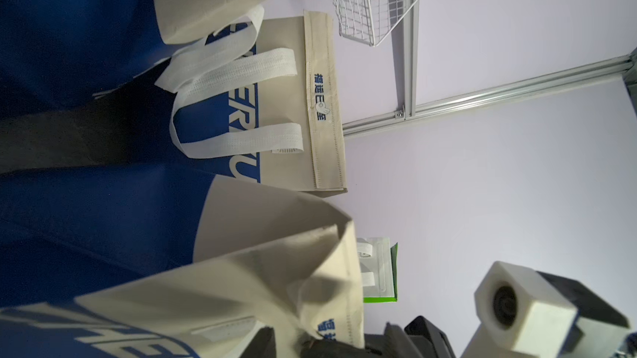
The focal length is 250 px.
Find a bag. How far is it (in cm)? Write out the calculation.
Pixel: (236, 111)
Edges: (133, 115), (337, 99)
Apparent size = sqrt((337 - 133)^2 + (115 - 99)^2) = 205 px
Actual size: about 22.8 cm
Depth = focal length * actual size / apparent size = 250 * 22.8 / 205 = 27.8 cm
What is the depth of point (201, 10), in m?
0.134
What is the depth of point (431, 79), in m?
0.681
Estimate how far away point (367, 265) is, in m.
0.516
